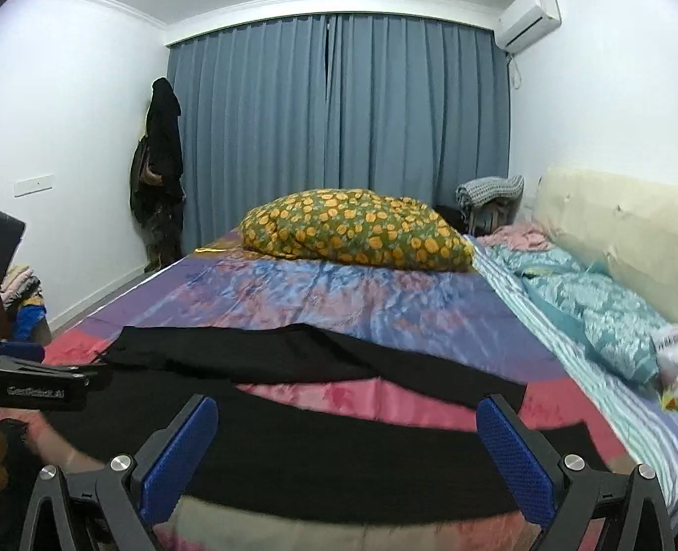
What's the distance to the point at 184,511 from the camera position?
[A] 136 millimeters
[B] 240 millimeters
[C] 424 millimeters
[B] 240 millimeters
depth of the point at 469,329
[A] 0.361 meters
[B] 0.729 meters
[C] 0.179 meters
[B] 0.729 meters
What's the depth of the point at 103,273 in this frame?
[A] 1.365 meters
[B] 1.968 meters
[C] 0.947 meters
[B] 1.968 meters
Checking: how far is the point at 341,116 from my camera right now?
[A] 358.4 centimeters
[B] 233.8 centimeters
[B] 233.8 centimeters
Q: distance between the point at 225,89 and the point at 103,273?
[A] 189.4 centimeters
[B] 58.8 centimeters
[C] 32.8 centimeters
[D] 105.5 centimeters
[A] 189.4 centimeters
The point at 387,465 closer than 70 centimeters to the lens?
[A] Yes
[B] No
[A] Yes
